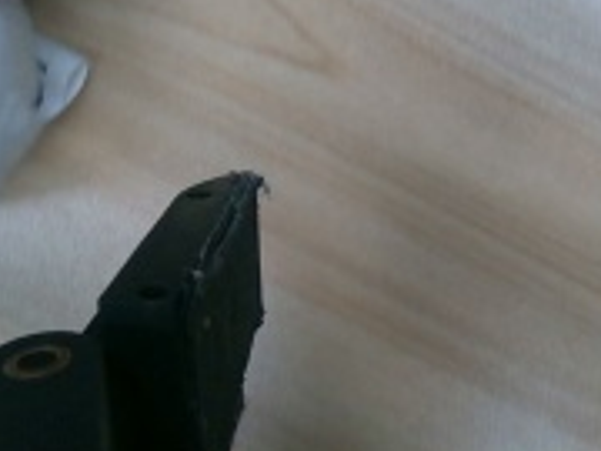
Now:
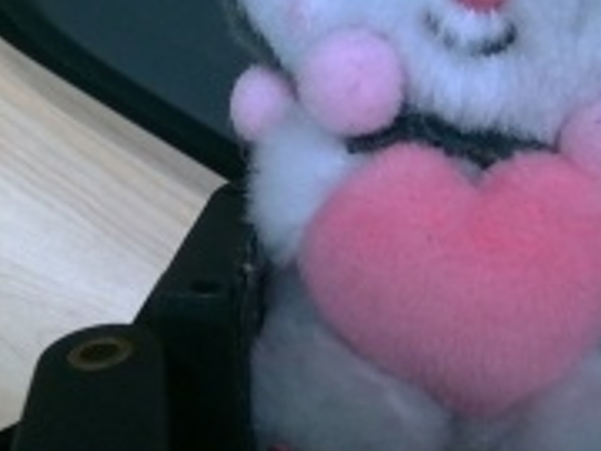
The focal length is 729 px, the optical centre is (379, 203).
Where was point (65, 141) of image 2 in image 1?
out of view
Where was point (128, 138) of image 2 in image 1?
out of view
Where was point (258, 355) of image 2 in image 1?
moved
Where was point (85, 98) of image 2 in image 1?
out of view
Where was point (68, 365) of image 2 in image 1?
on the gripper
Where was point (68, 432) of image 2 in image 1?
on the gripper
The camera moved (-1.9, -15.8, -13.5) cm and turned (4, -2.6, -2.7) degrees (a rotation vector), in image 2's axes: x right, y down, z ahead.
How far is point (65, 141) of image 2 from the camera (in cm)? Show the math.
Match in image 1: out of view, so can't triangulate
Depth ~ 27.6 cm
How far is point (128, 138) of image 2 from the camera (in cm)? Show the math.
Match in image 1: out of view, so can't triangulate
Depth ~ 27.5 cm
